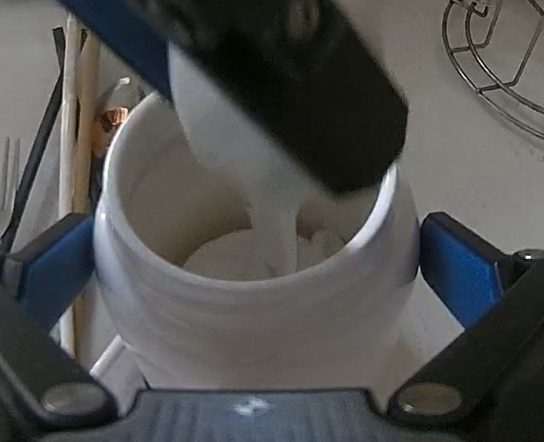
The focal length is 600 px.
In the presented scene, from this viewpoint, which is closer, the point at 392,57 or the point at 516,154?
the point at 516,154

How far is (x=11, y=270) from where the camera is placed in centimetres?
9.3

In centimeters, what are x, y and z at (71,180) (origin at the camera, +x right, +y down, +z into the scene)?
(-9.5, -1.7, 27.5)

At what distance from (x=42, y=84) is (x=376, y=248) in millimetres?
281

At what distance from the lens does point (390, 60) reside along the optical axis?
0.332 metres

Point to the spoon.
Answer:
(218,129)

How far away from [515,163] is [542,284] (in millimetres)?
224

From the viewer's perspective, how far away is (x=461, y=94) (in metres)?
0.317

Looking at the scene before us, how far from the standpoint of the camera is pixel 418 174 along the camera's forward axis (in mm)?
289

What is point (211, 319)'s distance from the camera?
10.9 cm

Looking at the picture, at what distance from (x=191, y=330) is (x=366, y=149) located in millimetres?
50

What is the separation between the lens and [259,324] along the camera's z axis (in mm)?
110

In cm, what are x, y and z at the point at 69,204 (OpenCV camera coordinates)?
(-9.4, -0.5, 27.3)

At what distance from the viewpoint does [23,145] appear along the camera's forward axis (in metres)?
0.305

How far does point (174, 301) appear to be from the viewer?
0.358 feet

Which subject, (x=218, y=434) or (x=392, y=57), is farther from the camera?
(x=392, y=57)

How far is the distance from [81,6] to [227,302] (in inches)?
2.38
